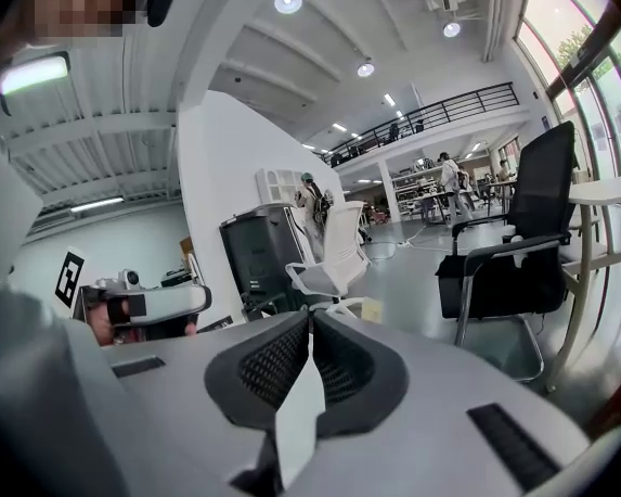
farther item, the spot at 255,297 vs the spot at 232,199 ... the spot at 232,199
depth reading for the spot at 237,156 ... 2.3 meters
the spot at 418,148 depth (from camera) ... 3.9 meters
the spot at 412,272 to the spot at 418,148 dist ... 4.5 meters
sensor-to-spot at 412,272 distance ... 1.6 meters
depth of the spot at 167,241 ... 3.3 meters
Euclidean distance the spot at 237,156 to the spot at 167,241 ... 2.9 meters
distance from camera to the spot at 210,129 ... 1.9 meters
